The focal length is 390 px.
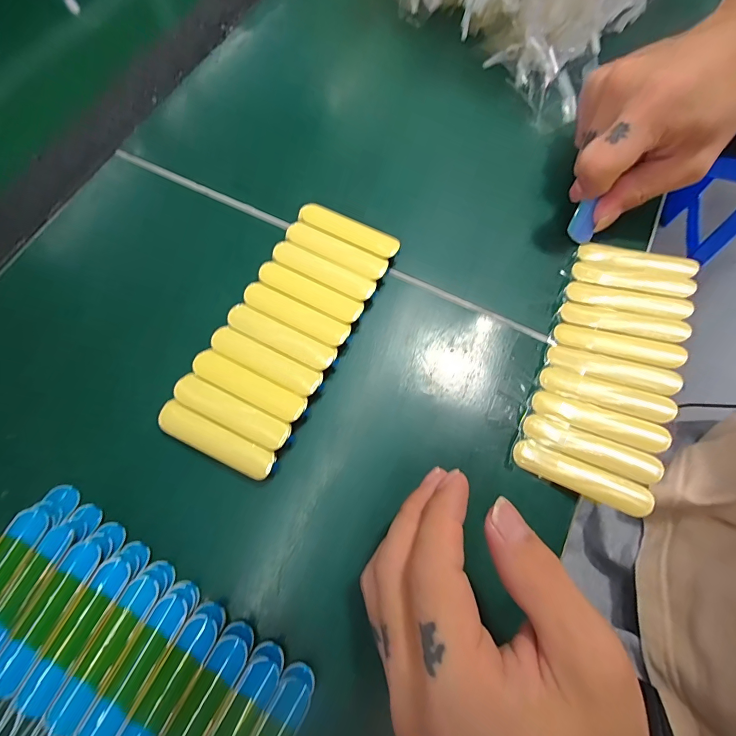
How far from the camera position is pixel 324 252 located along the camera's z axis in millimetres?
225

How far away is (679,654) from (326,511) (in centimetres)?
30.9

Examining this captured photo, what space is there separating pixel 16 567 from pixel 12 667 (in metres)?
0.038

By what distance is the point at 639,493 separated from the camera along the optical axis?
0.180 meters

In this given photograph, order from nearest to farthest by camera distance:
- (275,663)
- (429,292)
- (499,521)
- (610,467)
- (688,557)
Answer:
1. (499,521)
2. (275,663)
3. (610,467)
4. (429,292)
5. (688,557)

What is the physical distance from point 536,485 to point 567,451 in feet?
0.077

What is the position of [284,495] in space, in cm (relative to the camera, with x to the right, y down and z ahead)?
(-4.2, 6.5, 19.5)

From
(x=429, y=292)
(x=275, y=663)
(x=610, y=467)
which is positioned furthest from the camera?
(x=429, y=292)

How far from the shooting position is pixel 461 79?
30.8 cm

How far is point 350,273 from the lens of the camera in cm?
22.1

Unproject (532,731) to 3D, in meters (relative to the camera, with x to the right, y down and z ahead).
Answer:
(0.046, 0.101, 0.107)

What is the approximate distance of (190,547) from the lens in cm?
18.9

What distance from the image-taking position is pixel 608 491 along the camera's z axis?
0.184m

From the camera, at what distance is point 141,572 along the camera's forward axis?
17.6 cm

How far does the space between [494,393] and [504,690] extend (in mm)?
131

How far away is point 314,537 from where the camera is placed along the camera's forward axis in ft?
0.614

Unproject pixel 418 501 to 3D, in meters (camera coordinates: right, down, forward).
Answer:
(0.020, 0.053, 0.153)

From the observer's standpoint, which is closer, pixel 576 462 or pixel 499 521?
pixel 499 521

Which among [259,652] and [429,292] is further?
[429,292]

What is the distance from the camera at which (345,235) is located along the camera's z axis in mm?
229

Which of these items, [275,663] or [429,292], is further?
[429,292]

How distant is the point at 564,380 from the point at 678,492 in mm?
209

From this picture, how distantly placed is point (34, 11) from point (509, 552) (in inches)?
64.83
